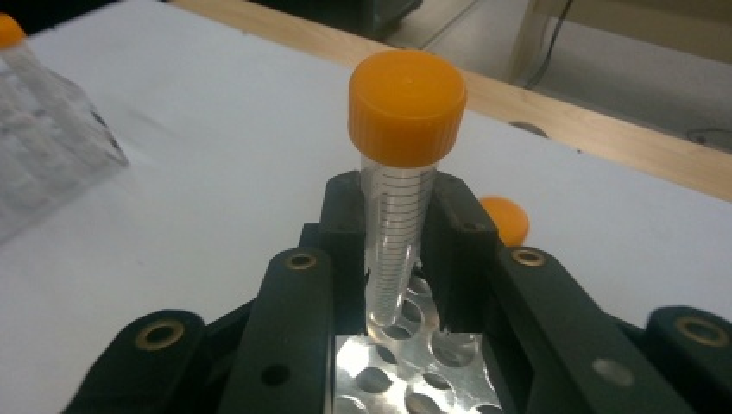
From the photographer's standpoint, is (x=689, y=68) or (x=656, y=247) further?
(x=689, y=68)

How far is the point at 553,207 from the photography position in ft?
0.969

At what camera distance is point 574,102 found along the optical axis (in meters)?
1.534

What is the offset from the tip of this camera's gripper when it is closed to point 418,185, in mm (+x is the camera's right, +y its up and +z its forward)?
(1, 10, -43)

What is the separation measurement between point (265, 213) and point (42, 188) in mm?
160

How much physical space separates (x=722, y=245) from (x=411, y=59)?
0.337m

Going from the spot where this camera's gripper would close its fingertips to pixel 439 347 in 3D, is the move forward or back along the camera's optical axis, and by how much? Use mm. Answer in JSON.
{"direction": "forward", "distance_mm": 34}

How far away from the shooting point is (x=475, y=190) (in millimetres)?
304

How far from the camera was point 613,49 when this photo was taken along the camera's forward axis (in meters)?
1.850

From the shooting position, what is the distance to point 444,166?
322 mm

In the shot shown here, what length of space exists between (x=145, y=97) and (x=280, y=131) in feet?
0.495

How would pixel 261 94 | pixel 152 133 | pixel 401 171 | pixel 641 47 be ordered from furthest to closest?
pixel 641 47
pixel 261 94
pixel 152 133
pixel 401 171

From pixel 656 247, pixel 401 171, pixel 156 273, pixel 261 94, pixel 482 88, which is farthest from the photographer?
pixel 482 88

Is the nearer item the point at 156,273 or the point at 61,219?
the point at 156,273

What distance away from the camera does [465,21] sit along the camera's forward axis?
2068 mm

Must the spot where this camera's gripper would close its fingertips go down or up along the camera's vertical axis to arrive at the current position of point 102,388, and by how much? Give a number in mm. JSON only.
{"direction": "down", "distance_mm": 16}

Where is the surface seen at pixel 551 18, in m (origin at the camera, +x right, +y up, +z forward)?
(0.668, 0.678, 1.337)

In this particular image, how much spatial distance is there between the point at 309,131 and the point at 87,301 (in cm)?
21.1

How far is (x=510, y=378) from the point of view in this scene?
0.223 feet

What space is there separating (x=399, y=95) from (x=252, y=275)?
0.221 meters

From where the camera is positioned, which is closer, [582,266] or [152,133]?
[582,266]

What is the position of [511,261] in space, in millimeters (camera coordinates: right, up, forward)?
(28, -11, 72)

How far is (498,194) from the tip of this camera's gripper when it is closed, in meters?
0.216

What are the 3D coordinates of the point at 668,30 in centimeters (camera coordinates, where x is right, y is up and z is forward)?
(93.1, 54.2, 114.4)

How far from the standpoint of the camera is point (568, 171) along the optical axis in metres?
0.321

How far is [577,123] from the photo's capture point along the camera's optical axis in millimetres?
395

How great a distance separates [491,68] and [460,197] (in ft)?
6.211
